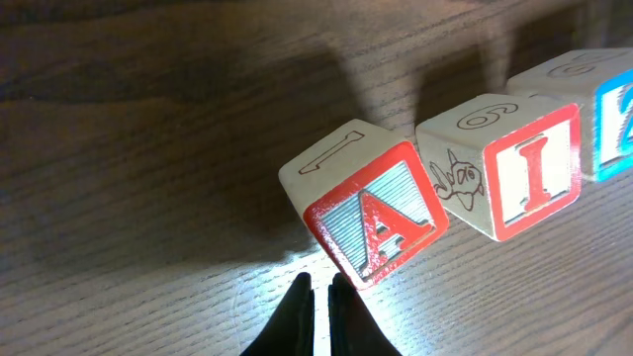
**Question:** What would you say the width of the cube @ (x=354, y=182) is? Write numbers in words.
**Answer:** One inch.

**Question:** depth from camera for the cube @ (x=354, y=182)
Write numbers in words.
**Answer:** Three inches.

